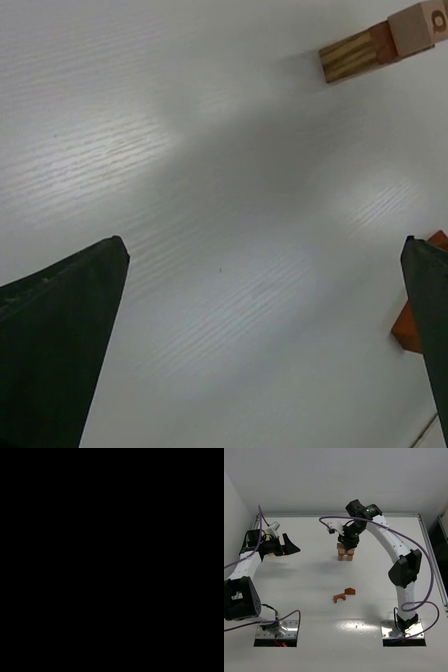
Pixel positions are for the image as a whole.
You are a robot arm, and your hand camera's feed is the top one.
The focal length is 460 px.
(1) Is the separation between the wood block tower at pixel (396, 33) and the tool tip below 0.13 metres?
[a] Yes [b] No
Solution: [b]
